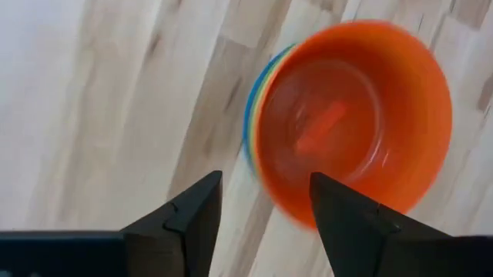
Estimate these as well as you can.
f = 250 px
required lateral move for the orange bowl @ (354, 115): right
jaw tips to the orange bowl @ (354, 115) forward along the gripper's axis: 81 mm
